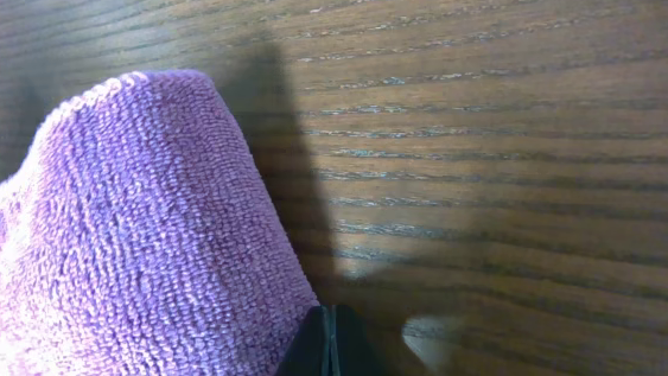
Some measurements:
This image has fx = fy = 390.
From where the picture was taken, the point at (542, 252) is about 8.1 cm away.
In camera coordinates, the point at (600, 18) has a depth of 8.1 cm.
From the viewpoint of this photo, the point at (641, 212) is 7.5 cm away.
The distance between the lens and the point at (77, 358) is 9.3 cm.
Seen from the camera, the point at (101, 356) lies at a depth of 9.1 cm.
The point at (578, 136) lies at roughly 8.1 cm from the camera.
